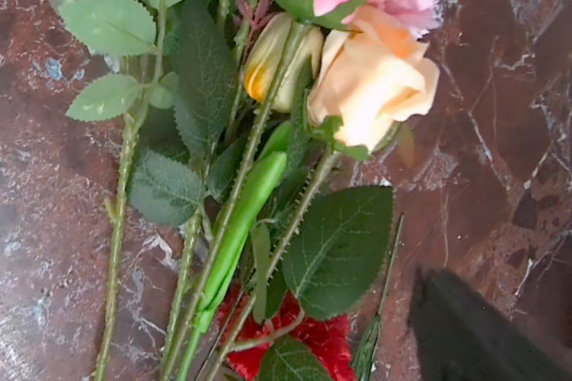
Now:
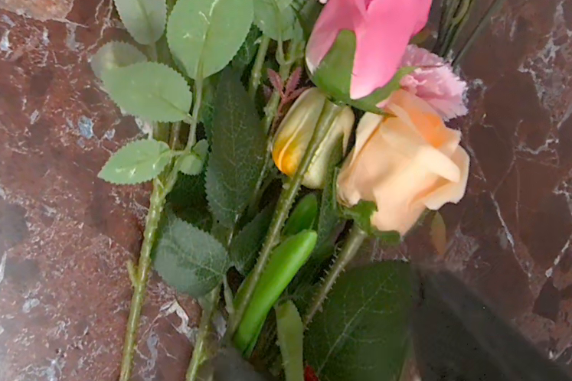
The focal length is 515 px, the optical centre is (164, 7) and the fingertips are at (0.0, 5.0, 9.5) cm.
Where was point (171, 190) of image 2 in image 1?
[143, 124]
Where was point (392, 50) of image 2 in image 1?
out of view
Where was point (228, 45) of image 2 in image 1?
out of view
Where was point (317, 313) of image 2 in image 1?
[293, 235]
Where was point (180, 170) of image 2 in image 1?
[150, 103]
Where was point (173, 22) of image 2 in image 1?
out of view
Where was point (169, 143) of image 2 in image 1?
[137, 77]
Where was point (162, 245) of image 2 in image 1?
[136, 178]
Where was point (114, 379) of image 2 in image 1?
[101, 314]
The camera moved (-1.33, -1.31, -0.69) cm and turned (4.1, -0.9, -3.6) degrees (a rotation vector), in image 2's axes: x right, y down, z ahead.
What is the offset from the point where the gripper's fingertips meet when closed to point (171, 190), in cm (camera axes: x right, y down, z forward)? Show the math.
Same point in image 1: (143, 124)
Lens distortion: small
Without the rotation = (143, 124) rotated by (-4.1, 0.9, 3.6) degrees = (142, 162)
Parallax in x = 142 - 171 = -29 px
Pixels from centre = 142 - 164 = -22 px
Depth = (focal length * move right - pixels from centre * move ahead) / parallax = (515 * (-1.33) - (-22) * (-0.69)) / (-29) = (-684.95 - 15.18) / (-29) = -700.13 / (-29) = 24.1 cm
Right of the camera ~ 0.3 cm
Down from the camera ~ 8.0 cm
Offset = (right, down, depth) - fingertips = (0.3, 8.0, 24.1) - (0.0, 5.0, 9.5) = (0.3, 3.0, 14.6) cm
Between the fingers? no
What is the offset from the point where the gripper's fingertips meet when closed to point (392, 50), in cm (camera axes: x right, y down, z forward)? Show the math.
Same point in image 1: out of view, so can't triangulate
Estimated depth ~ 20.7 cm
Right of the camera = (x - centre x) * depth / focal length = (392 - 164) * 20.7 / 515 = 9.2 cm
Down from the camera = (y - centre y) * depth / focal length = (50 - 7) * 20.7 / 515 = 1.7 cm
Offset = (right, down, depth) - fingertips = (9.2, 1.7, 20.7) - (0.0, 5.0, 9.5) = (9.2, -3.3, 11.2) cm
Between the fingers? no
